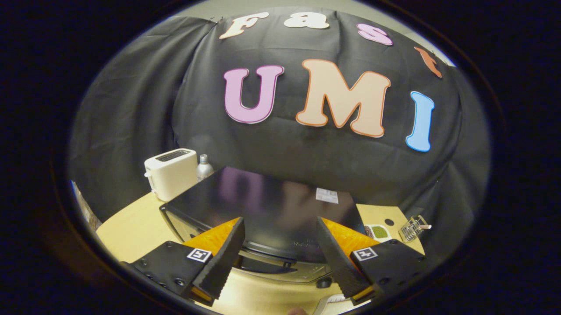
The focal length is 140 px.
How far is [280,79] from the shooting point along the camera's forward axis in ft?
1.553

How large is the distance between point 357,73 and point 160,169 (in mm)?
796

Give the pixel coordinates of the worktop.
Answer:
(136, 227)

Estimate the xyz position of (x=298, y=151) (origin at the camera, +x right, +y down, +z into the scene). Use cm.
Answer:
(5.8, -5.5, 58.3)

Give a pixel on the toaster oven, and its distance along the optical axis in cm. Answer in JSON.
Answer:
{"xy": [263, 205], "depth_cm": 22.6}

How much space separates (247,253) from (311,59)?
0.663 m

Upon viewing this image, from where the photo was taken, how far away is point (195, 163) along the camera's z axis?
0.489m

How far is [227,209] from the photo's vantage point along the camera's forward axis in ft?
0.645

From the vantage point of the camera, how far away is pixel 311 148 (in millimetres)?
562

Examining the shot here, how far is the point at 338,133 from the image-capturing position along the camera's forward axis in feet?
1.671

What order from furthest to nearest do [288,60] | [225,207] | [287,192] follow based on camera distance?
[288,60] > [287,192] > [225,207]

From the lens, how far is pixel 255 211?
20.7cm

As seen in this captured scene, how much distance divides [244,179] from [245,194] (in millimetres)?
61

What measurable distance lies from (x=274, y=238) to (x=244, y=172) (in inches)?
8.10

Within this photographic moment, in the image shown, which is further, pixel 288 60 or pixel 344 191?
pixel 344 191

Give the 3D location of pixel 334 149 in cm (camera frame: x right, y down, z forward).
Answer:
(19.9, -6.1, 53.9)

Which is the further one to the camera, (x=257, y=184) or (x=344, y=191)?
(x=344, y=191)

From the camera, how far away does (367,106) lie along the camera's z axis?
1.420 feet

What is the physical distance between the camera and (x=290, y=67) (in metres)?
0.441
